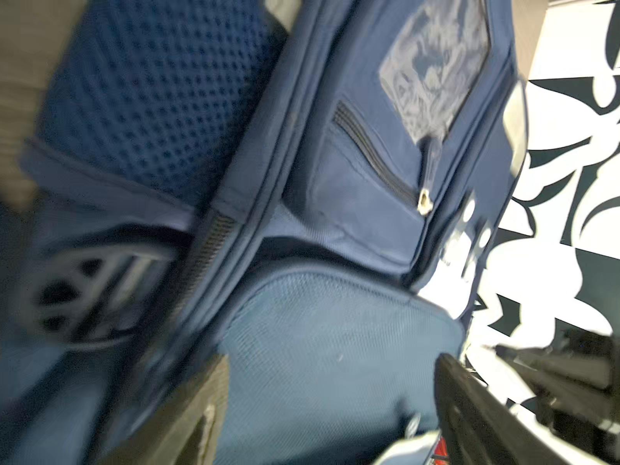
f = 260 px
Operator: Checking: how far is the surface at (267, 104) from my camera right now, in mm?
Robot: 78 mm
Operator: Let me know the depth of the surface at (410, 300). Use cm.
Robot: 17.1 cm
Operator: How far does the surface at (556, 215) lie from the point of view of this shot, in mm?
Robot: 563 mm
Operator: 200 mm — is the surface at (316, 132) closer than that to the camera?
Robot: yes
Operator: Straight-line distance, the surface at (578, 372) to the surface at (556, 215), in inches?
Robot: 20.1 in
